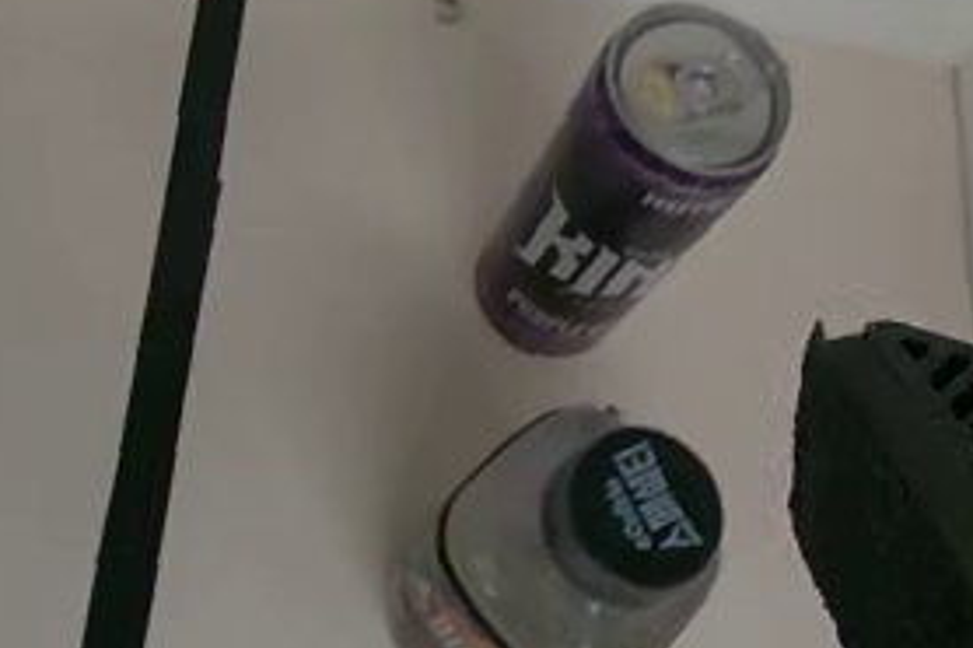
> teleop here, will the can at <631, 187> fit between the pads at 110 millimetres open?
yes
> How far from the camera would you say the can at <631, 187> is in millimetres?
383 millimetres
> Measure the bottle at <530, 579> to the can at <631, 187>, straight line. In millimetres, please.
114 millimetres
